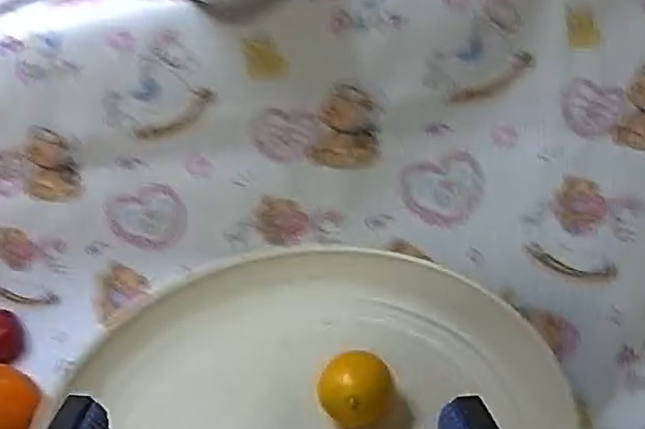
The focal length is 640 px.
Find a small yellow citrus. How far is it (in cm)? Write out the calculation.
Pixel: (356, 390)
Edge pixels: (330, 359), (383, 421)
Apparent size = √((383 − 330)² + (421 − 359)²) = 82 px
True size ≈ 3.0 cm
Distance from the camera = focal length × true size / apparent size = 640 × 3.0 / 82 = 23.4 cm
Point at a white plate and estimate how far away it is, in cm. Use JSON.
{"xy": [172, 330], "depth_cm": 27.8}
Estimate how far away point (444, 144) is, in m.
0.261
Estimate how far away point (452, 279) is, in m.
0.260
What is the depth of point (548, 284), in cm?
25.8
